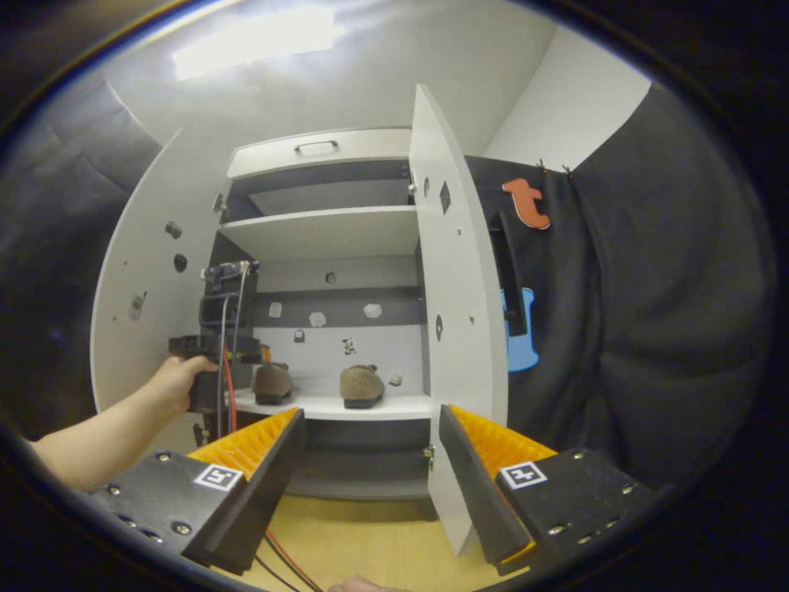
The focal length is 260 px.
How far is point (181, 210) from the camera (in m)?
0.388
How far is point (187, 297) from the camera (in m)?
0.433
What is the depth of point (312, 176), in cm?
60.5
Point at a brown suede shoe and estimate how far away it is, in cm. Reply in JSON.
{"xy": [361, 383], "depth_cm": 45.5}
